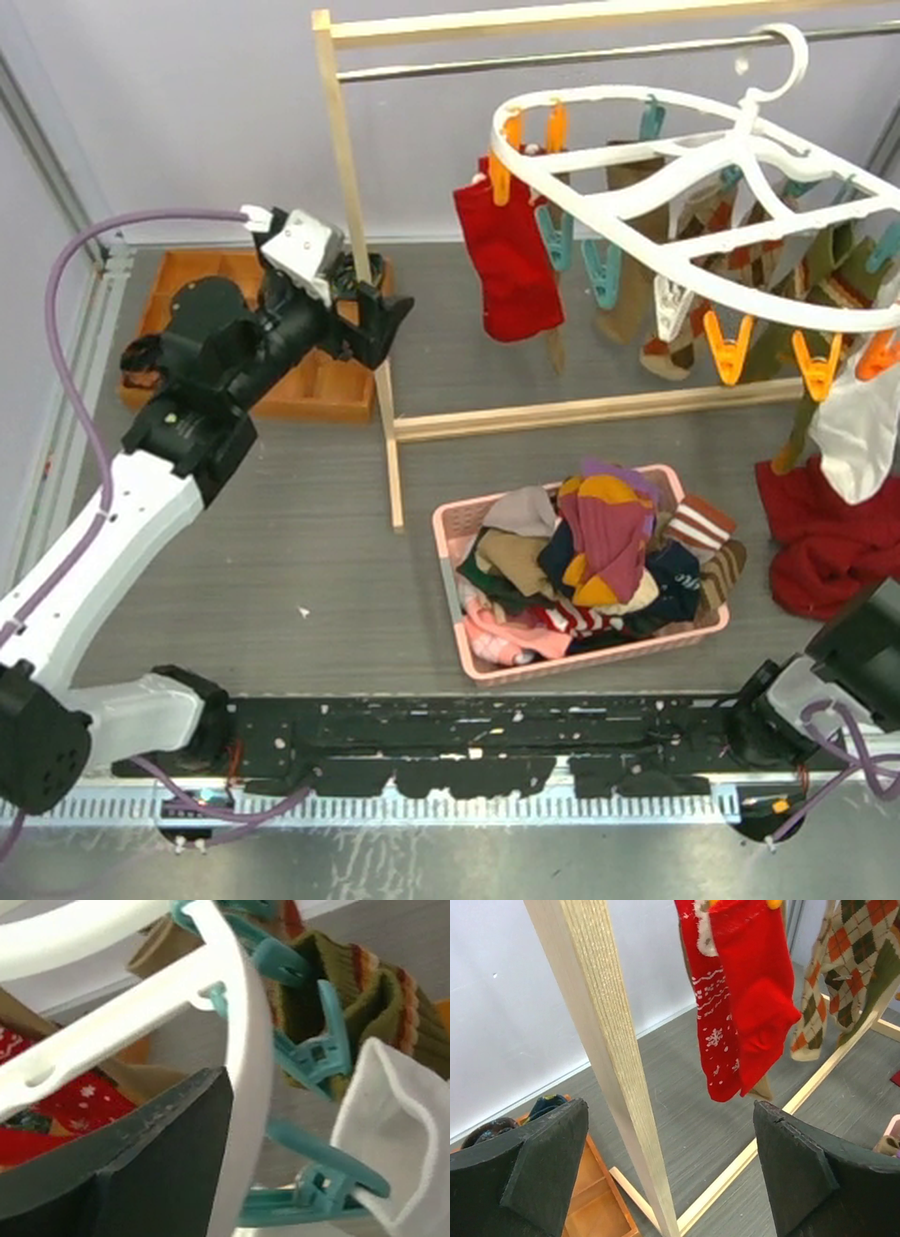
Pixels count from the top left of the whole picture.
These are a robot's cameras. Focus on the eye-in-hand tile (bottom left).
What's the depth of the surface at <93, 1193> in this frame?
Around 8.9 cm.
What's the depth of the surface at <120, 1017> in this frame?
Around 23.3 cm.
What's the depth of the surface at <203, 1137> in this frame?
Around 13.4 cm.
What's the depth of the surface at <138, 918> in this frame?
Around 26.9 cm.
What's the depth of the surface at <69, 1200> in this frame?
Around 8.4 cm.
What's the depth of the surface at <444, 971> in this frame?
Around 62.8 cm.
